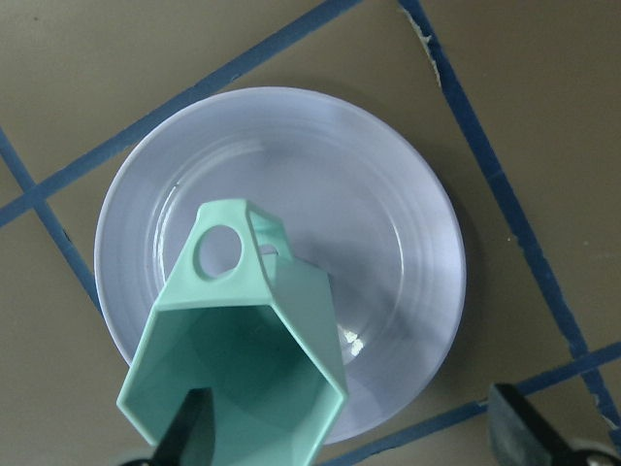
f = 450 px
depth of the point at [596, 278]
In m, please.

About 0.246 metres.

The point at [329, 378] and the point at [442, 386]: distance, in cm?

About 14.1 centimetres.

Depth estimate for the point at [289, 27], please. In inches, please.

About 9.4 inches.

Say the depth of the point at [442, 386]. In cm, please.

About 26.9 centimetres.

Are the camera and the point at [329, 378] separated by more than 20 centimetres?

Nope.

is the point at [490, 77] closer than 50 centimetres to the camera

Yep.

